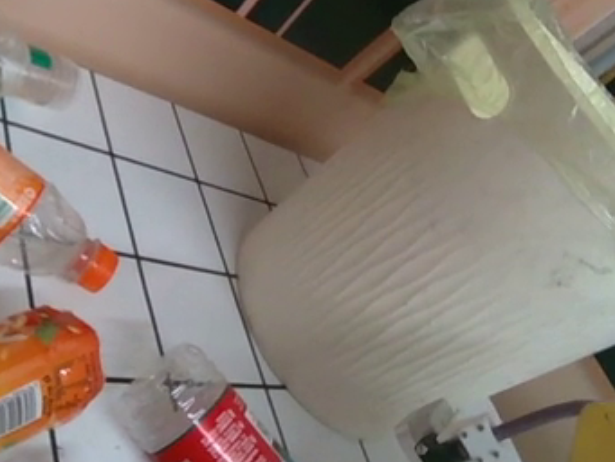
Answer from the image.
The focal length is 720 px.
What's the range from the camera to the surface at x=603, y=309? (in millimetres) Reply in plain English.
Close to 485 mm.
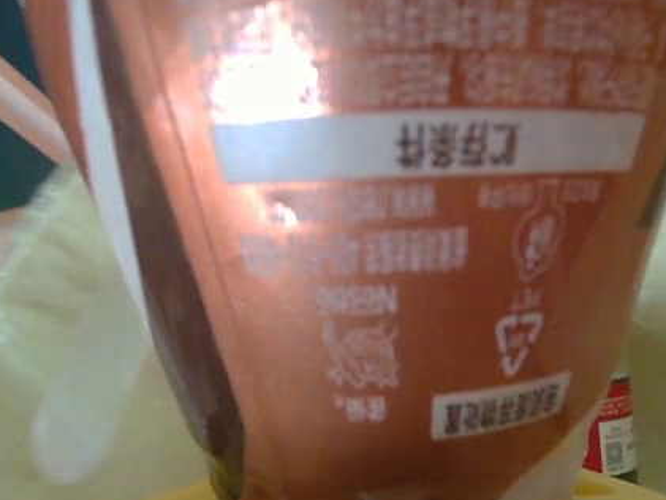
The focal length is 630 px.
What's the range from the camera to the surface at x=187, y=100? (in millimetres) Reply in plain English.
Close to 48 mm.
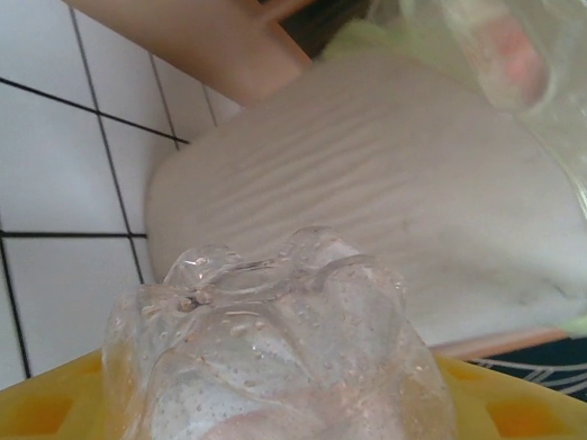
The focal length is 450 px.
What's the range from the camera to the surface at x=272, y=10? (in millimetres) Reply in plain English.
Close to 478 mm.
